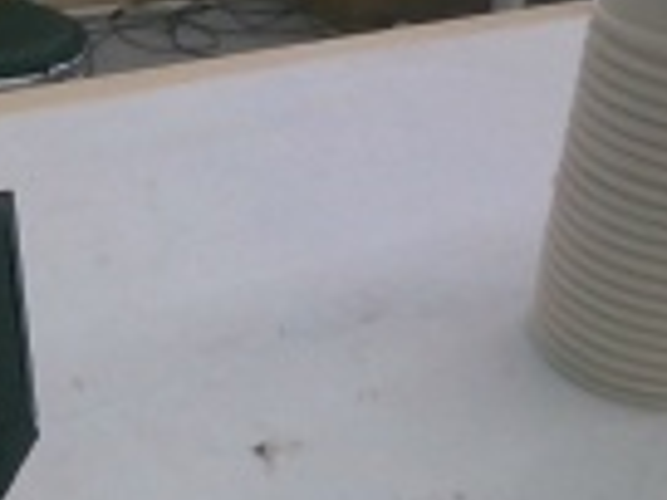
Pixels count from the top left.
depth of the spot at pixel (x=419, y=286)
36.1 cm.
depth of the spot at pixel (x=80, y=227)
37.7 cm.
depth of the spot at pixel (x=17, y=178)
40.6 cm.
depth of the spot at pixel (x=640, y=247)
29.0 cm.
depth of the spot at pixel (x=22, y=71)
115.3 cm.
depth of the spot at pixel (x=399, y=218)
40.5 cm.
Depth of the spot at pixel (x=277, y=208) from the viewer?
40.4 cm.
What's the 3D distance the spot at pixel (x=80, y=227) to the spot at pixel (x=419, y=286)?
12.1 cm.
